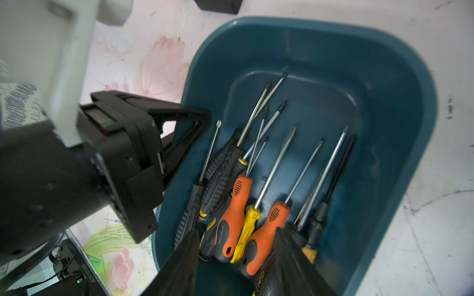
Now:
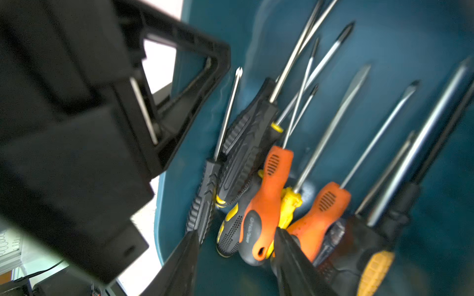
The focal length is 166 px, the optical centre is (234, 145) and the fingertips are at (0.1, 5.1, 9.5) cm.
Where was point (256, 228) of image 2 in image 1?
[225, 233]
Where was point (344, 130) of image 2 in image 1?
[285, 168]
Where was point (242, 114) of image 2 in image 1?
[220, 151]
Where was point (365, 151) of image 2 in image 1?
[297, 180]
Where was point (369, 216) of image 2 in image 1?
[298, 224]
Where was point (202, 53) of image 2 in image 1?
[192, 119]
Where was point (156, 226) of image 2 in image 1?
[153, 238]
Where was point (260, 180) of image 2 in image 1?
[231, 199]
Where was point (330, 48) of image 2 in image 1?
[274, 114]
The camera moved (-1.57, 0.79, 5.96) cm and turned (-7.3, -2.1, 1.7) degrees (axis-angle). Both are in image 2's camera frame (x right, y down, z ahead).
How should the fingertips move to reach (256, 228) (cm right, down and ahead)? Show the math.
Same point in image 1: (225, 233)
Lens distortion: small
With the camera's turn undone = (225, 233) rotated by (7.3, 2.1, -1.7) degrees = (234, 208)
Shift in x = 234 - 256 = -22 px
Pixels from centre = 234 - 234 = 0 px
Depth = (focal length · move right - pixels from centre · move ahead) / shift = (166 · (-1.57) - 0 · 5.96) / (-22) = (-260.62 - 0) / (-22) = -260.62 / (-22) = 11.8 cm
Right of the camera ≈ 1.6 cm
Down from the camera ≈ 5.5 cm
From the fingertips = (right, down, depth) - fingertips = (1.6, 5.5, 11.8) - (0.1, 5.1, 9.5) = (1.5, 0.4, 2.3) cm
Is that point where the fingertips would close? no
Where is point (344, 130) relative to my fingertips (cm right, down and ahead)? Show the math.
Same point in image 1: (285, 168)
Lens distortion: small
With the camera's turn undone = (285, 168) rotated by (7.3, 2.1, -1.7) degrees = (292, 145)
Shift in x = 292 - 344 = -52 px
Pixels from centre = 292 - 234 = 58 px
Depth = (focal length · move right - pixels from centre · move ahead) / shift = (166 · (-1.57) - 58 · 5.96) / (-52) = (-260.62 - 345.68) / (-52) = -606.3 / (-52) = 11.7 cm
Right of the camera = (x - centre x) · depth / focal length = (344 - 234) · 11.7 / 166 = 7.8 cm
Down from the camera = (y - centre y) · depth / focal length = (130 - 145) · 11.7 / 166 = -1.1 cm
From the fingertips = (right, down, depth) - fingertips = (7.8, -1.1, 11.7) - (0.1, 5.1, 9.5) = (7.7, -6.2, 2.2) cm
Is that point where the fingertips would close? no
